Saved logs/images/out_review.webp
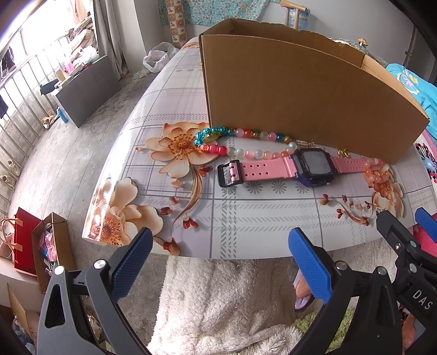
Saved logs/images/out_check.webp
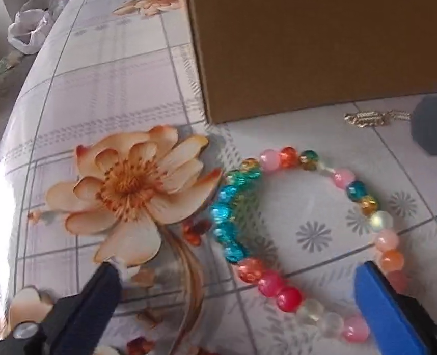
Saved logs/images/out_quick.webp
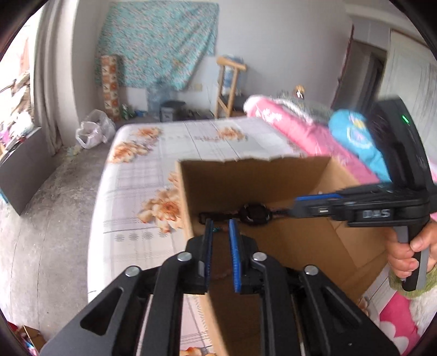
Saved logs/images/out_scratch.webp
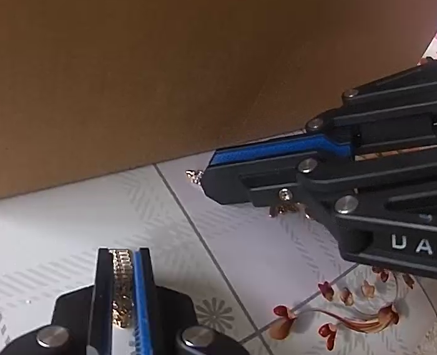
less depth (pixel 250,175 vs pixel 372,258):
pixel 372,258
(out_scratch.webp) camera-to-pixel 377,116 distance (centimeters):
14.3
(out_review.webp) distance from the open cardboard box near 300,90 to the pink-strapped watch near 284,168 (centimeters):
7.8
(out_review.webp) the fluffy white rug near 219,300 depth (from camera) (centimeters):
14.0
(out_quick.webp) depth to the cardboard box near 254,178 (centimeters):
24.8
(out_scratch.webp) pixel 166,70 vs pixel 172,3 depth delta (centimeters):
2.1
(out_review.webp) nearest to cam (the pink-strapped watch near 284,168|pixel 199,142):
pink-strapped watch near 284,168
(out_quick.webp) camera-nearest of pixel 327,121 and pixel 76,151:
pixel 327,121
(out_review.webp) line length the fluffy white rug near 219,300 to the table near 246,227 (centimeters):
8.5
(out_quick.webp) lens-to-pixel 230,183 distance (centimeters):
23.8
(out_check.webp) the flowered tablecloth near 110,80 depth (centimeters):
21.2
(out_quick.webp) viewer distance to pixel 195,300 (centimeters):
18.0
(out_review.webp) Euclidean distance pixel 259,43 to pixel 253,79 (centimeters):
3.7
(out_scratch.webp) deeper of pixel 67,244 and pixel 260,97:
pixel 260,97
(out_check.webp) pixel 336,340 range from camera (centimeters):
9.9
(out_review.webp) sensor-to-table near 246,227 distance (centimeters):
13.7
